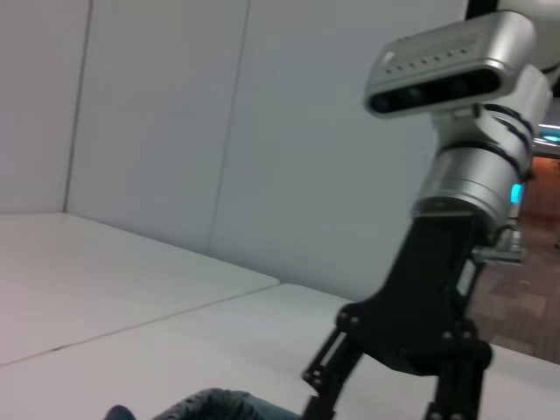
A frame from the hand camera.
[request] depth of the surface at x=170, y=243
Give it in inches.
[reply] 44.5 inches
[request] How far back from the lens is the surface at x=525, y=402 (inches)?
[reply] 23.2 inches
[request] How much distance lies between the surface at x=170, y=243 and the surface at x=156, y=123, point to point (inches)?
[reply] 10.2 inches
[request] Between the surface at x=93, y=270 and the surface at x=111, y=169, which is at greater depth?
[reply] the surface at x=111, y=169
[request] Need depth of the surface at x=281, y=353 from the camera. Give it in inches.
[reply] 24.1 inches
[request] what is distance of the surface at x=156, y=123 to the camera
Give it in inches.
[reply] 45.1 inches
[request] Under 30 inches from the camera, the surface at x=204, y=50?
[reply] no
